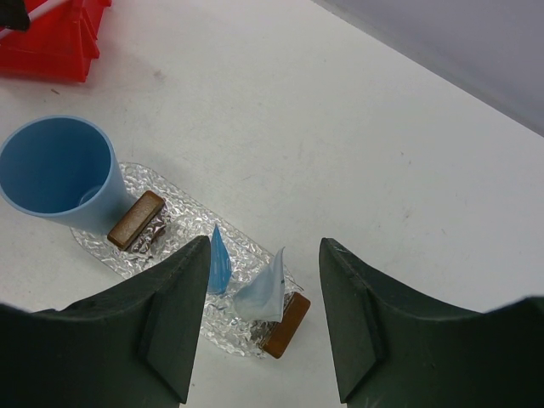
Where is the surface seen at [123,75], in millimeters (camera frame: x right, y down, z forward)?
(-195, -169, 441)

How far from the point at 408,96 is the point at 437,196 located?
161 millimetres

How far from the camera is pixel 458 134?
1.639ft

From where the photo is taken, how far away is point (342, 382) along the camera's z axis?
0.102m

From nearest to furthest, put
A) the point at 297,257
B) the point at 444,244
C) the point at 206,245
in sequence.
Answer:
the point at 206,245
the point at 297,257
the point at 444,244

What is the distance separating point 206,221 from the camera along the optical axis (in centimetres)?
39.6

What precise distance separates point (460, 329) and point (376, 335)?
0.030 metres

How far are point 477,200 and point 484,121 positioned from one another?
13.8 cm

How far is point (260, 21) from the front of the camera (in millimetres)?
504

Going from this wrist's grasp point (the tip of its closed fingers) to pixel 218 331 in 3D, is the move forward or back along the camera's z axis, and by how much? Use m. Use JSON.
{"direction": "forward", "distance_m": 0.214}

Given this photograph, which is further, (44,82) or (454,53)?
(454,53)

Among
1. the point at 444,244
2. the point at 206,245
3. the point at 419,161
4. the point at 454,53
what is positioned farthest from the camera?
the point at 454,53

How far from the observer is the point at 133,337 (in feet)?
0.212

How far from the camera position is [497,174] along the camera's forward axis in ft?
1.602

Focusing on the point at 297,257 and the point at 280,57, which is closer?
the point at 297,257

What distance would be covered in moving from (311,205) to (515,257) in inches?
11.49

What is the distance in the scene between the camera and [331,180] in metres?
0.443

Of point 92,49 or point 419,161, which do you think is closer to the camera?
point 92,49

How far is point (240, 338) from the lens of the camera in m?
0.363

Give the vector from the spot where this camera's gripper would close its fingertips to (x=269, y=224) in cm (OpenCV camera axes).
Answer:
(0.1, 0.8, 26.1)

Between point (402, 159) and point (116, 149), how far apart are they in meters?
0.380

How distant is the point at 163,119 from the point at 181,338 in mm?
379

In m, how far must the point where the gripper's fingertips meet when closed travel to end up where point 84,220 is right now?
0.207

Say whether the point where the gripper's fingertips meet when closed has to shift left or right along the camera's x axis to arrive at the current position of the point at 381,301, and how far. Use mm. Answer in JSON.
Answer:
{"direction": "right", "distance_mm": 28}

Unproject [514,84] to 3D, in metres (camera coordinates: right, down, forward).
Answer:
(0.388, -0.188, 0.526)

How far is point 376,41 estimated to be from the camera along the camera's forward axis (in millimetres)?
528

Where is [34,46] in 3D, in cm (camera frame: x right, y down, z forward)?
(-28.0, -18.6, 39.3)
